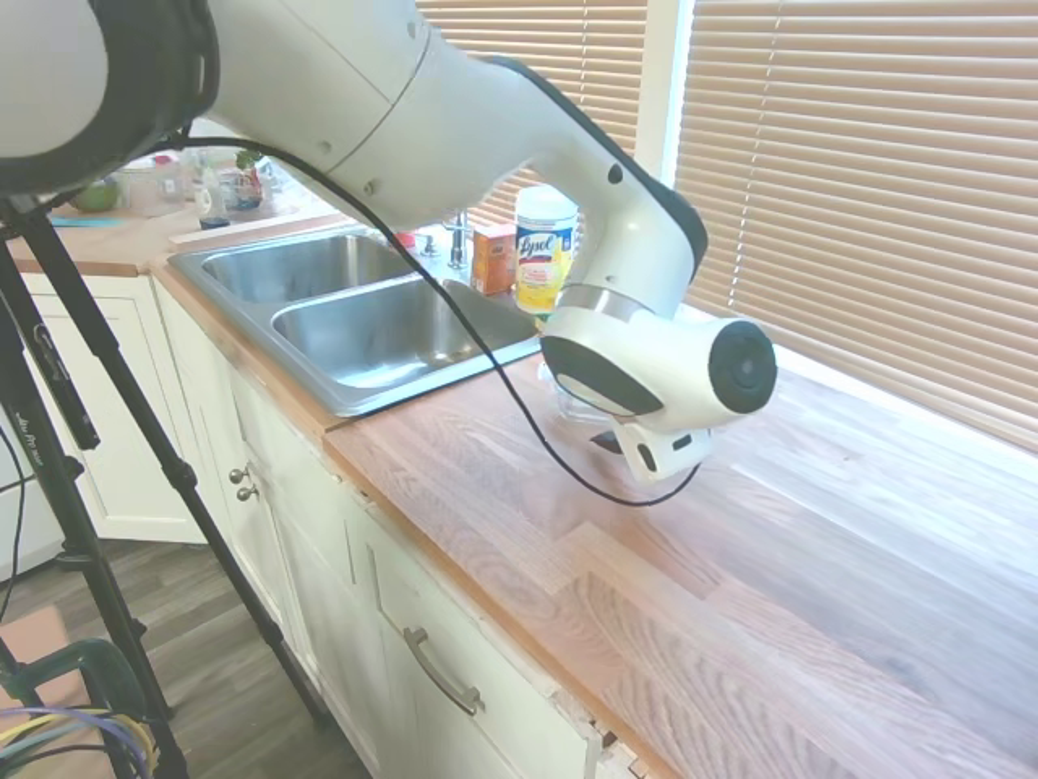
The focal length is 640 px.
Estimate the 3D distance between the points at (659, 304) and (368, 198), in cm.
24.3
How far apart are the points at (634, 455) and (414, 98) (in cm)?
44.8
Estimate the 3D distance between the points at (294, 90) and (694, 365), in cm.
30.5
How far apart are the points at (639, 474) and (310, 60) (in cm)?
50.7
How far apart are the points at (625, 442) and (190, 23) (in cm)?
53.5
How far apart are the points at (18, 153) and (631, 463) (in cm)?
57.6
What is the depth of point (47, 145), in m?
0.209
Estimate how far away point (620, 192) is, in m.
0.473
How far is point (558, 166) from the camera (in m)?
0.449
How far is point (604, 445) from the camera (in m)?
0.761
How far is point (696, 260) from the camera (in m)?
0.520
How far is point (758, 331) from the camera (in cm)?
47.0
